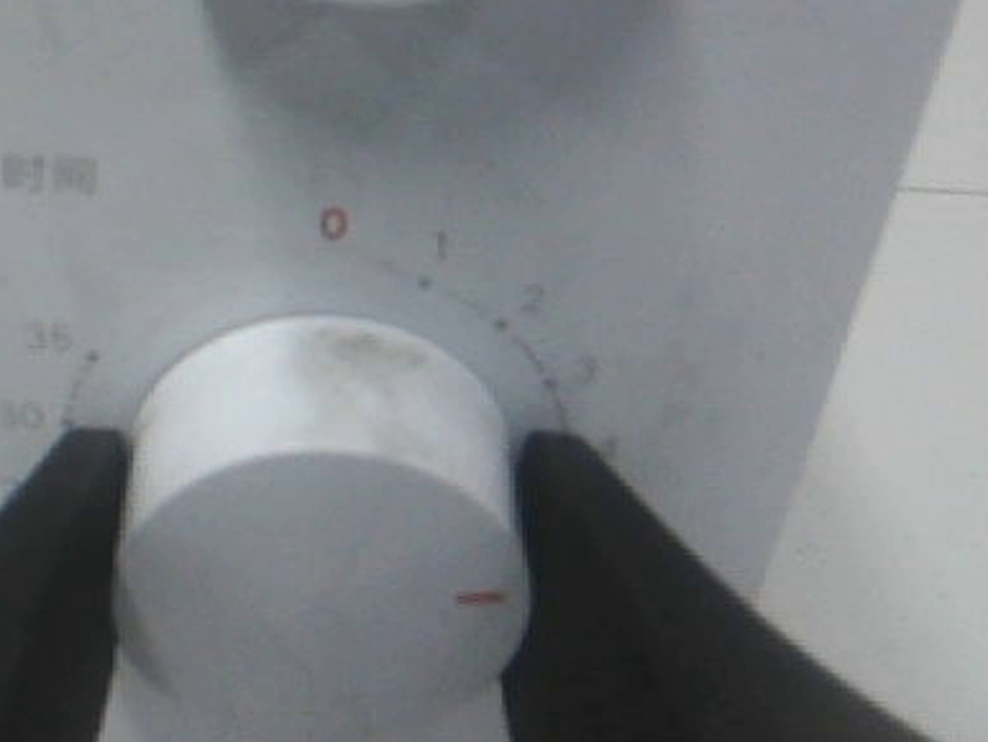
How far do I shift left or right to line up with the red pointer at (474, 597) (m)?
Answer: right: 0.013
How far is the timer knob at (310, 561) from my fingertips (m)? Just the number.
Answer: 0.015
